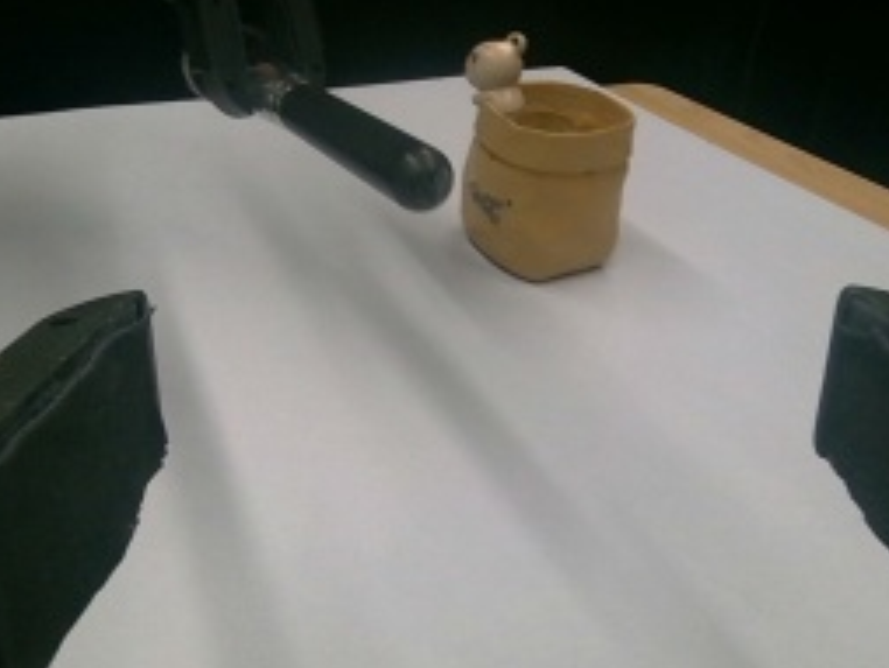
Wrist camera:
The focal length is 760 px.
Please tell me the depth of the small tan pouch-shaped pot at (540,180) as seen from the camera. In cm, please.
About 34.3 centimeters
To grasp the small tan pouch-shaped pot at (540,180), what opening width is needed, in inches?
About 3.0 inches
